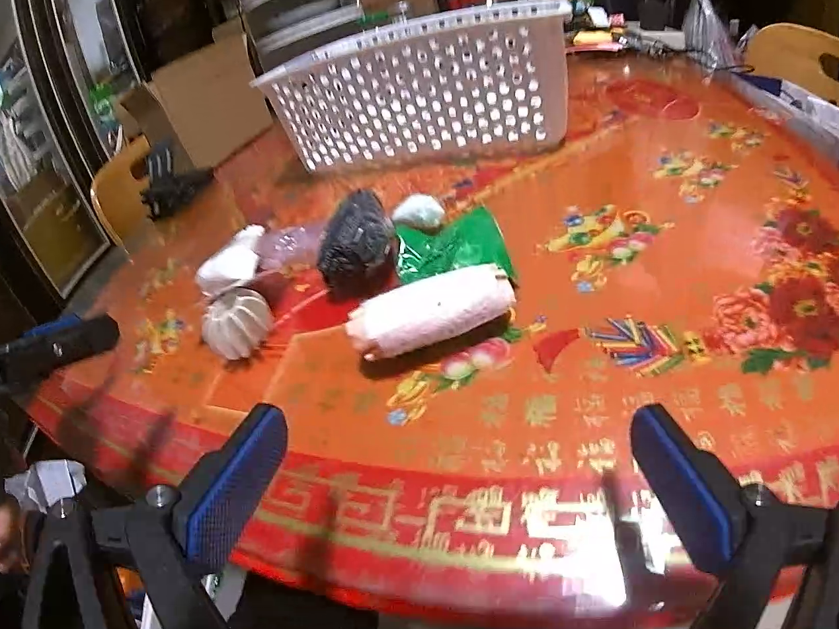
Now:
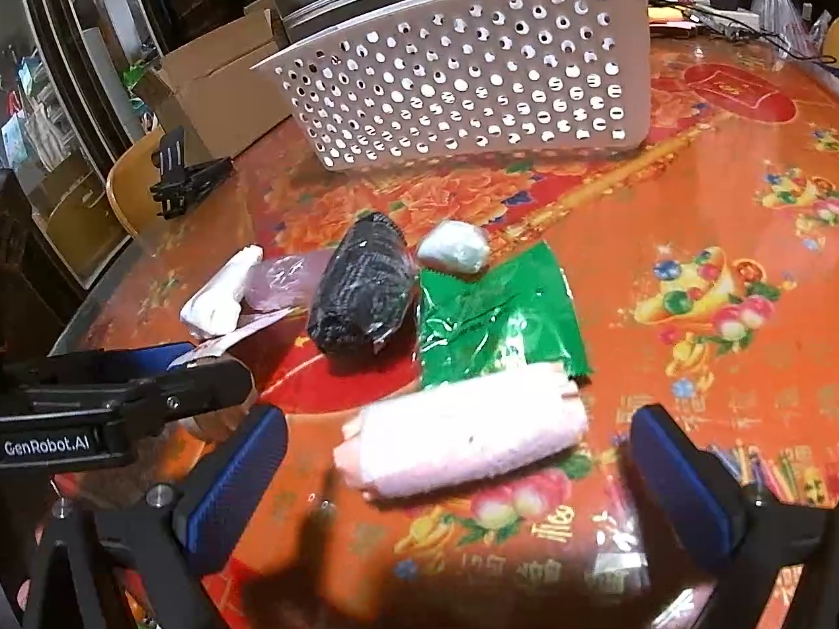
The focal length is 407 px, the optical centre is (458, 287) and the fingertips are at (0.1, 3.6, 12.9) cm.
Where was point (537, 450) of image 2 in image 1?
[482, 312]
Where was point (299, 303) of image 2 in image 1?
[301, 260]
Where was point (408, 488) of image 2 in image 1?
[399, 344]
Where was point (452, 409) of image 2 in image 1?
[429, 286]
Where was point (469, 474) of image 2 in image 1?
[439, 332]
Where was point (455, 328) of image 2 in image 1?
[422, 260]
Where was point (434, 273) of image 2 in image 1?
[405, 227]
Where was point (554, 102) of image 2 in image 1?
[491, 112]
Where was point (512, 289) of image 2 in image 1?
[460, 232]
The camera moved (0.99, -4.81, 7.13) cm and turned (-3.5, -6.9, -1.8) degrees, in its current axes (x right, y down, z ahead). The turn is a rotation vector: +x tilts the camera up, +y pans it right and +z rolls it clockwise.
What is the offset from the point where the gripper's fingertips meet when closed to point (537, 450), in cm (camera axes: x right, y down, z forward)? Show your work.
Same point in image 1: (482, 312)
Lens distortion: small
With the camera's turn undone = (482, 312) rotated by (3.5, 6.9, 1.8) degrees = (531, 289)
Shift in y = 289 - 450 = -161 px
Pixels from centre = 289 - 287 = 2 px
Depth = (focal length * move down - pixels from centre * move ahead) / shift = (407 * (-4.81) - 2 * 7.13) / (-161) = (-1957.67 - 14.26) / (-161) = -1971.93 / (-161) = 12.2 cm
Right of the camera ≈ 2.5 cm
Down from the camera ≈ 5.2 cm
From the fingertips = (right, down, depth) - fingertips = (2.5, 5.2, 12.2) - (0.1, 3.6, 12.9) = (2.4, 1.6, -0.7) cm
Between the fingers? maybe
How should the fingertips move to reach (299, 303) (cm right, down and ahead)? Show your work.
Same point in image 1: (301, 260)
Lens distortion: small
With the camera's turn undone = (301, 260) rotated by (3.5, 6.9, 1.8) degrees = (356, 232)
Shift in y = 232 - 303 = -71 px
Pixels from centre = 232 - 287 = -55 px
Depth = (focal length * move down - pixels from centre * move ahead) / shift = (407 * (-4.81) - (-55) * 7.13) / (-71) = (-1957.67 - (-392.15)) / (-71) = -1565.52 / (-71) = 22.0 cm
Right of the camera ≈ -9.1 cm
Down from the camera ≈ 0.9 cm
From the fingertips = (right, down, depth) - fingertips = (-9.1, 0.9, 22.0) - (0.1, 3.6, 12.9) = (-9.2, -2.7, 9.1) cm
Between the fingers? no
